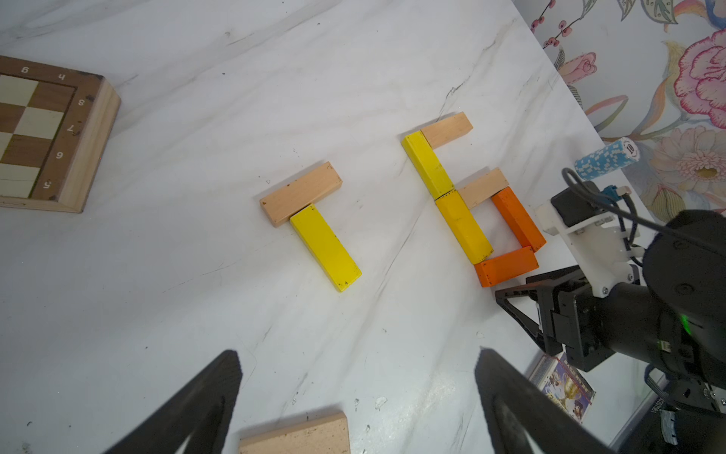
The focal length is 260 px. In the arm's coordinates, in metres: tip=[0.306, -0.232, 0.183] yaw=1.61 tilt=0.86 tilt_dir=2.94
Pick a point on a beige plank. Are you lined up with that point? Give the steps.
Beige plank: at (321, 180)
Where the gripper would land if lowered vertically: (312, 339)
Gap right in the image ≈ -0.002 m
Gap up in the image ≈ 0.154 m
Image right, in the arm's axes = (cos(yaw), sin(yaw)) = (cos(1.61), sin(1.61)) = (-0.039, 0.999)
Image up, in the arm's axes = (-sin(yaw), cos(yaw)) = (-0.999, -0.039)
Move = gap right × image right + gap up × image up = -0.002 × (-0.039, 0.999) + 0.154 × (-0.999, -0.039) = (-0.154, -0.008) m
Goal = tip + move = (0.306, -0.232) + (-0.154, -0.008) = (0.152, -0.240) m
Distance to move = √((-0.154)² + (-0.008)²) = 0.154 m
Lined up (within 0.02 m)? 0.154 ≥ 0.02, so no
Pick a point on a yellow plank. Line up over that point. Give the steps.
Yellow plank: at (308, 223)
Where the gripper would land if lowered vertically: (312, 339)
Gap right in the image ≈ -0.013 m
Gap up in the image ≈ 0.107 m
Image right, in the arm's axes = (cos(yaw), sin(yaw)) = (cos(1.61), sin(1.61)) = (-0.039, 0.999)
Image up, in the arm's axes = (-sin(yaw), cos(yaw)) = (-0.999, -0.039)
Move = gap right × image right + gap up × image up = -0.013 × (-0.039, 0.999) + 0.107 × (-0.999, -0.039) = (-0.106, -0.017) m
Goal = tip + move = (0.306, -0.232) + (-0.106, -0.017) = (0.200, -0.249) m
Distance to move = √((-0.106)² + (-0.017)²) = 0.107 m
Already lined up (within 0.02 m)? 0.107 ≥ 0.02, so no
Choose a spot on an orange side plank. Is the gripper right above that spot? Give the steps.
Orange side plank: at (508, 204)
Where the gripper would land if lowered vertically: (312, 339)
Gap right in the image ≈ 0.257 m
Gap up in the image ≈ 0.159 m
Image right, in the arm's axes = (cos(yaw), sin(yaw)) = (cos(1.61), sin(1.61)) = (-0.039, 0.999)
Image up, in the arm's axes = (-sin(yaw), cos(yaw)) = (-0.999, -0.039)
Move = gap right × image right + gap up × image up = 0.257 × (-0.039, 0.999) + 0.159 × (-0.999, -0.039) = (-0.169, 0.251) m
Goal = tip + move = (0.306, -0.232) + (-0.169, 0.251) = (0.137, 0.019) m
Distance to move = √((-0.169)² + 0.251²) = 0.303 m
Lined up (within 0.02 m)? 0.303 ≥ 0.02, so no
